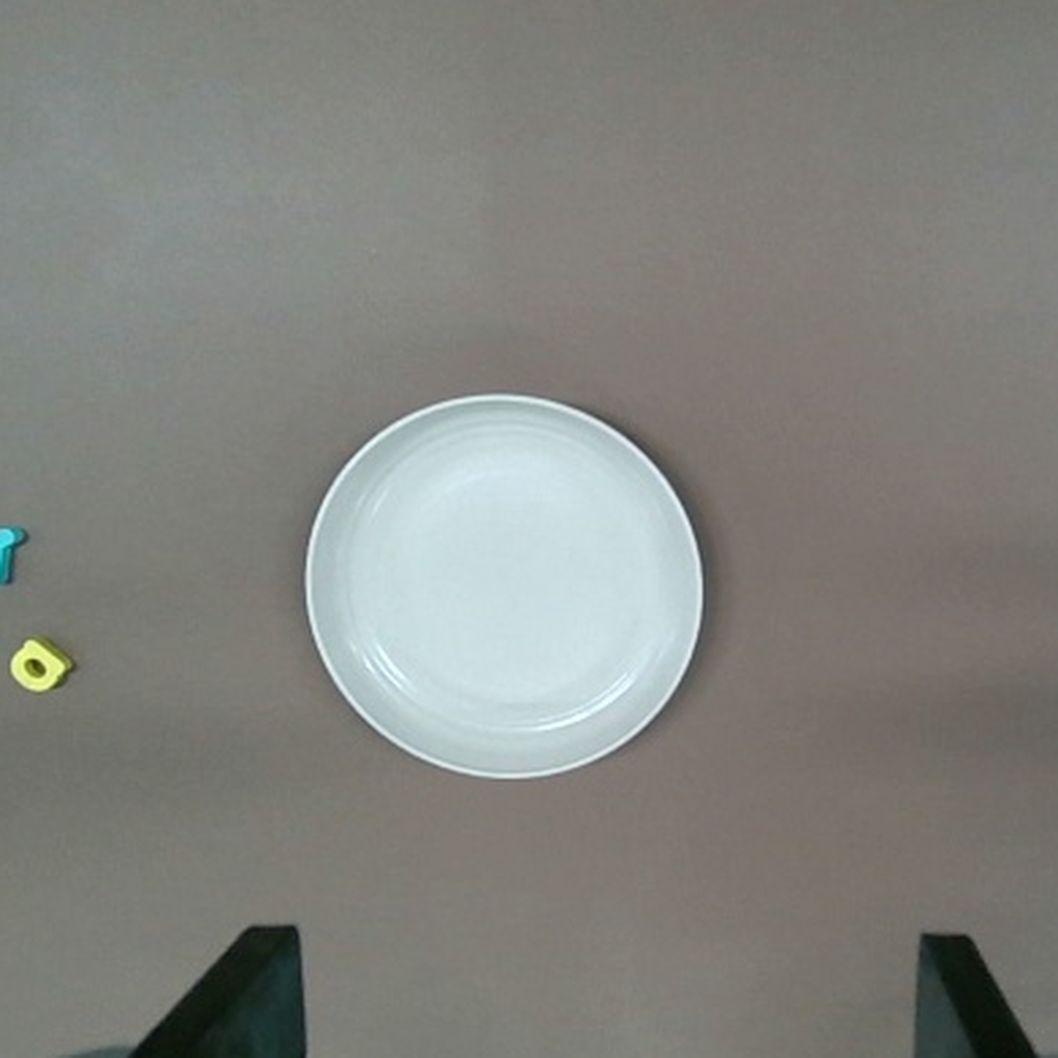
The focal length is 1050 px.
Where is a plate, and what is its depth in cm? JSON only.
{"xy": [503, 557], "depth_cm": 54.2}
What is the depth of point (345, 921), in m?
0.595
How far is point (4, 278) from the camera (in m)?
0.513
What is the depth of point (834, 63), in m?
0.493
